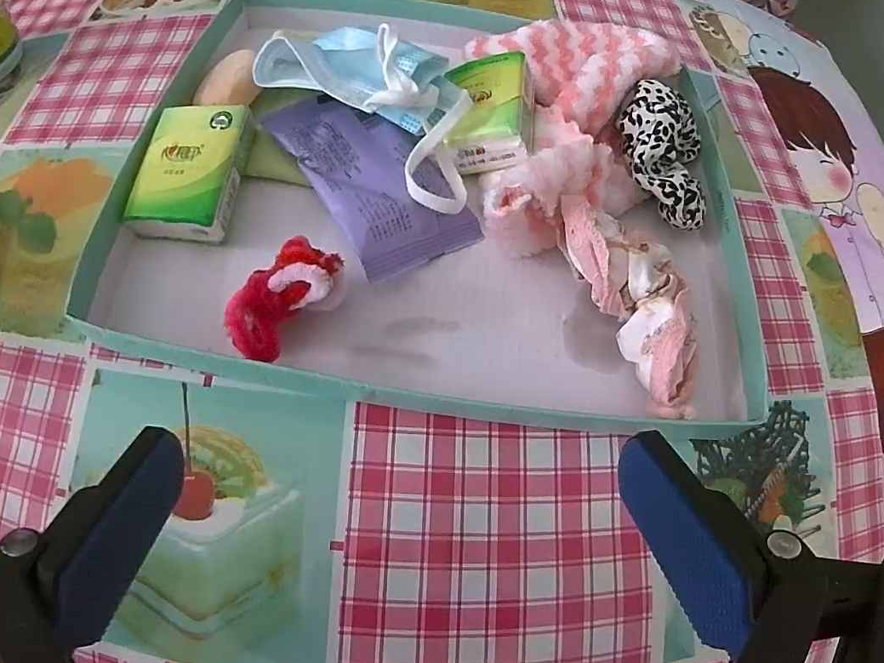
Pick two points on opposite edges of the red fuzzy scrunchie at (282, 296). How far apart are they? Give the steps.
Actual span ≈ 4.6 cm
Edge pixels: (236, 349), (319, 249)
Span in the image = √((319 - 236)² + (349 - 249)²) = 130 px
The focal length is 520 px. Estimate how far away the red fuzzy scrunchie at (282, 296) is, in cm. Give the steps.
Distance from the camera = focal length × actual span / span in the image = 520 × 4.6 / 130 = 18.4 cm
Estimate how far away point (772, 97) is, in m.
0.32
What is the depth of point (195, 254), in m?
0.23
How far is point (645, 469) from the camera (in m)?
0.09
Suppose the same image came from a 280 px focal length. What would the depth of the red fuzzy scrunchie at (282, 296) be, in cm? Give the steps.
Distance from the camera = focal length × actual span / span in the image = 280 × 4.6 / 130 = 9.9 cm
